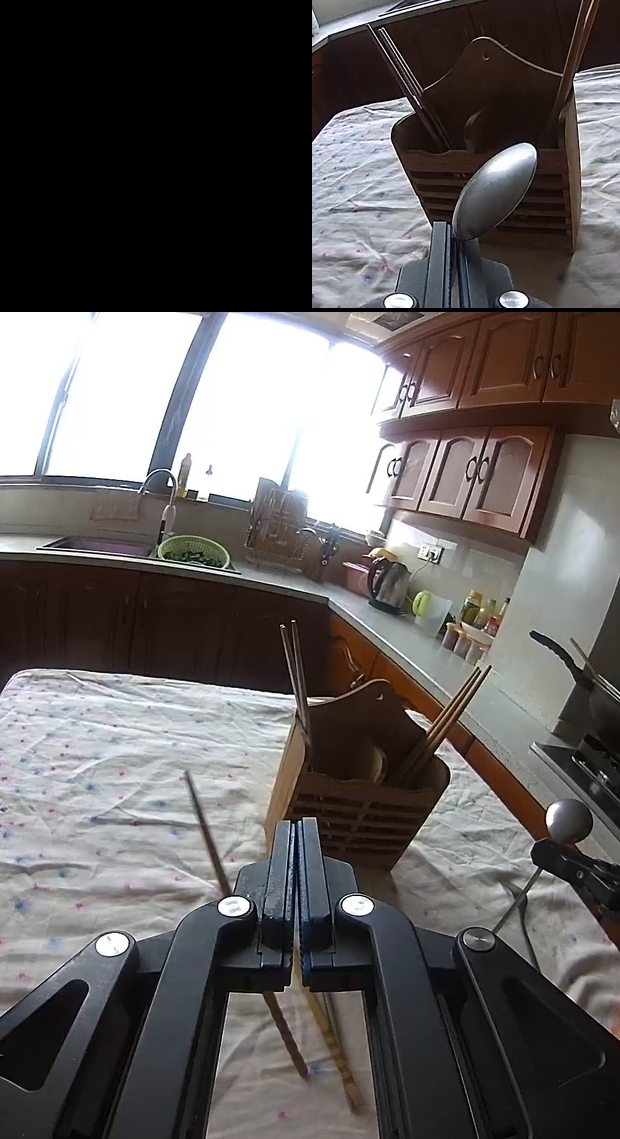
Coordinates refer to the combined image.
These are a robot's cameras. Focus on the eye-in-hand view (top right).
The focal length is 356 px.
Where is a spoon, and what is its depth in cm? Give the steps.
Location: (497, 183)
Opposite edges: (456, 237), (533, 145)
Size in the image = sqrt((533 - 456)^2 + (237 - 145)^2) = 120 px
Real size ≈ 3.8 cm
Distance from the camera = focal length * real size / size in the image = 356 * 3.8 / 120 = 11.3 cm
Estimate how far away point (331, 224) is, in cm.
43.0
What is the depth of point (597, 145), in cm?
41.5
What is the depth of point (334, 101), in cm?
163.0
